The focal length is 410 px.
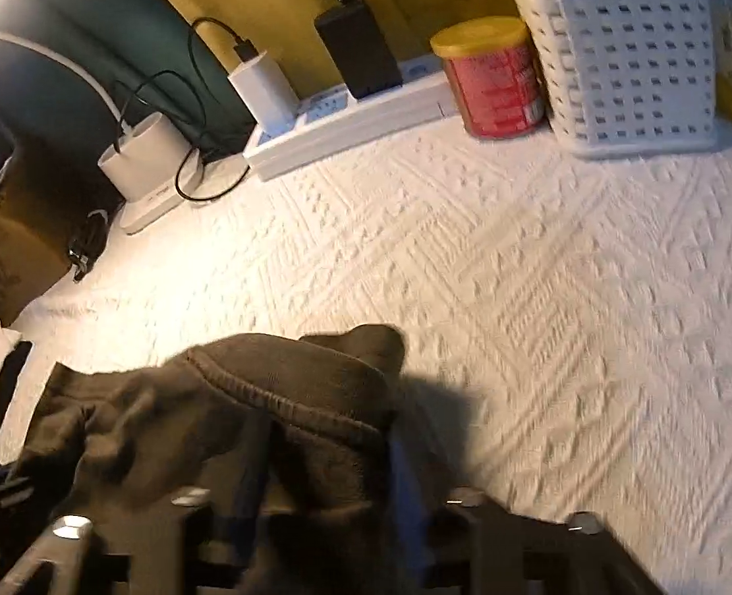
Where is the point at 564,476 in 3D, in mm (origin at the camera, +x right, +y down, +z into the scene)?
(62, 53, 104)

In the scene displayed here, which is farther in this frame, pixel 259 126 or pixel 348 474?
pixel 259 126

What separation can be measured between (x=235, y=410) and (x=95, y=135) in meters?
0.403

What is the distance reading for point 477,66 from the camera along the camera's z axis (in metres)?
0.184

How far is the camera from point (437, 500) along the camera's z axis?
0.075m

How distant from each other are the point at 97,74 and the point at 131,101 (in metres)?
0.049

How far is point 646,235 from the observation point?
0.456 ft

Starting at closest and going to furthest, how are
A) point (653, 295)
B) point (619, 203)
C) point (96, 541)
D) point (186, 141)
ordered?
point (96, 541) → point (653, 295) → point (619, 203) → point (186, 141)

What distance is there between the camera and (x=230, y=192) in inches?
12.27

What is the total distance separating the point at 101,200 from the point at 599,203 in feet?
1.717

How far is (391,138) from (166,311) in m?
0.191

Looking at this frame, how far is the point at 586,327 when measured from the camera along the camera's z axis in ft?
0.429

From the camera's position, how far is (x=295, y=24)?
251mm

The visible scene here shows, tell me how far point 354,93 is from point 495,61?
11.2 centimetres

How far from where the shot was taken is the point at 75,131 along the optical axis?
0.341 m

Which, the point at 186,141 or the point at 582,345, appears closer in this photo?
the point at 582,345

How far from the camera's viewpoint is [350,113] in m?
0.256

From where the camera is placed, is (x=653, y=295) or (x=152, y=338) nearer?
(x=653, y=295)

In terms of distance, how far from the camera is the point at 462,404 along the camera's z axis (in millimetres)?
134

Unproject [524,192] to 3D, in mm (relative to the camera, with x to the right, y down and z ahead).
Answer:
(78, -51, 183)

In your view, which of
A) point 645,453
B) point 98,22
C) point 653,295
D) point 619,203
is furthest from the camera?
point 98,22

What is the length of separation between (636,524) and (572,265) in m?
0.099

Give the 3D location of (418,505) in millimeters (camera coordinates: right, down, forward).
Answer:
(11, 41, 73)
